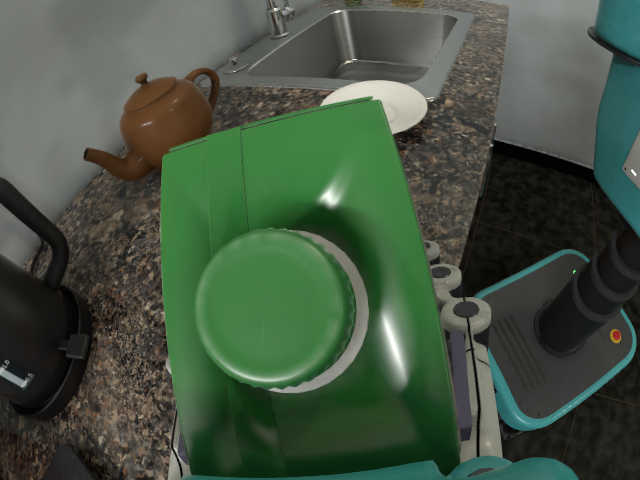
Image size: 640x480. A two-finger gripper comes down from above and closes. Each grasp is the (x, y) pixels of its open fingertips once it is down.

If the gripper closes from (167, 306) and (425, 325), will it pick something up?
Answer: Yes

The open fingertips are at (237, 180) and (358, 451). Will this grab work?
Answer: Yes

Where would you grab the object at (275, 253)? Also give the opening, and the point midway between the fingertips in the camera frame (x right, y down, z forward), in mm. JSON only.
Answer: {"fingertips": [[268, 435], [303, 193]], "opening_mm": 47, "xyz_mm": [-6, 14, 59]}

